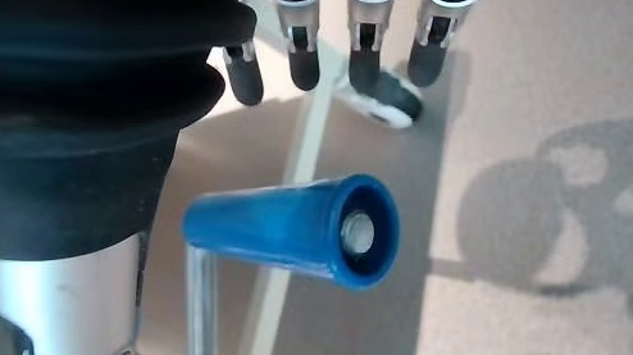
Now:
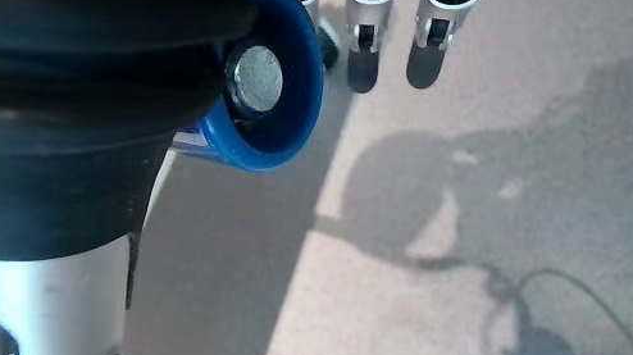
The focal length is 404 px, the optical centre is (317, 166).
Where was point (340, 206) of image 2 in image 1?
[453, 248]
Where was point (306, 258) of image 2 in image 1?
[430, 302]
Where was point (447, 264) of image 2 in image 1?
[579, 292]
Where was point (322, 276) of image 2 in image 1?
[449, 318]
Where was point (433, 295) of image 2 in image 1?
[569, 327]
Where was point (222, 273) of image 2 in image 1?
[353, 324]
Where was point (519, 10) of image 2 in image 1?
[596, 30]
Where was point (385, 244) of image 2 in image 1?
[506, 280]
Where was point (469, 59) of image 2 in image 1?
[554, 86]
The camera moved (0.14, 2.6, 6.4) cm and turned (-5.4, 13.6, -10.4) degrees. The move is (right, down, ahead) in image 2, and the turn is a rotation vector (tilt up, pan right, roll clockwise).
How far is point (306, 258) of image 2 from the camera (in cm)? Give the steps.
Match in image 1: (430, 302)
Lens distortion: small
Without the rotation = (430, 302) rotated by (5.4, -13.6, 10.4) degrees = (309, 266)
Disparity in y = 266 - 258 = 8 px, too small to triangulate
Depth by eye: about 53.8 cm
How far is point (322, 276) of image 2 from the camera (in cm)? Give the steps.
Match in image 1: (449, 318)
Lens distortion: small
Without the rotation = (449, 318) rotated by (5.4, -13.6, 10.4) degrees = (323, 282)
Disparity in y = 282 - 276 = 6 px, too small to triangulate
Depth by eye: about 52.1 cm
